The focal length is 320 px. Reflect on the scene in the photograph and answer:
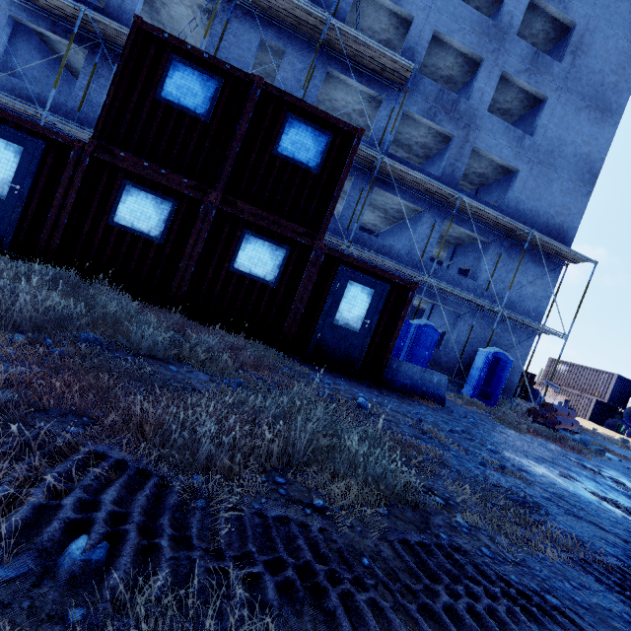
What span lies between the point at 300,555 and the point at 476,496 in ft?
7.48

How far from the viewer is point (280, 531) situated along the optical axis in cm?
170

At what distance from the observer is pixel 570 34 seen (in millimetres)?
16453

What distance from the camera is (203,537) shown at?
1.47 metres

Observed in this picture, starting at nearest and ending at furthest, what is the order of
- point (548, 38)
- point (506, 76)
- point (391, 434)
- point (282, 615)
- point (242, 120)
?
point (282, 615) < point (391, 434) < point (242, 120) < point (506, 76) < point (548, 38)

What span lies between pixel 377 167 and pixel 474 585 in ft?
46.2

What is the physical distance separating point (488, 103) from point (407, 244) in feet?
25.4

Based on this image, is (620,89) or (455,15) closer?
(455,15)

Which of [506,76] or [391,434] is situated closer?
[391,434]

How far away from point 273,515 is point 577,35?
999 inches

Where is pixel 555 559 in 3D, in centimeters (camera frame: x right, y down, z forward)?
(190, 194, 250)

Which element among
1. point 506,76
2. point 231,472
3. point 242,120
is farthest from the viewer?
point 506,76

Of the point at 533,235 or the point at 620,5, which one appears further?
the point at 620,5

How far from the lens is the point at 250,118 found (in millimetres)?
6535

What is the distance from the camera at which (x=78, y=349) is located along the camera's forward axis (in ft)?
9.57

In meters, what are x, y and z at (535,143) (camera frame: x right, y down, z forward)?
(11.46, -8.95, 16.41)

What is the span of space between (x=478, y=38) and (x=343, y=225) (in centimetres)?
1138

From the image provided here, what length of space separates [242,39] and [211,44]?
4.37 feet

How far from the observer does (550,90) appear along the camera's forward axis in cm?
1630

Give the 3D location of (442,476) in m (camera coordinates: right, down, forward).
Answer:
(1.35, 1.72, 3.36)

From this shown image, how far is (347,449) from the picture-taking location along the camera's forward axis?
2727 millimetres

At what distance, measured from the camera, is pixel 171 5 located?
14.9 m

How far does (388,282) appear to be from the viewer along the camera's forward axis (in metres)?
7.32
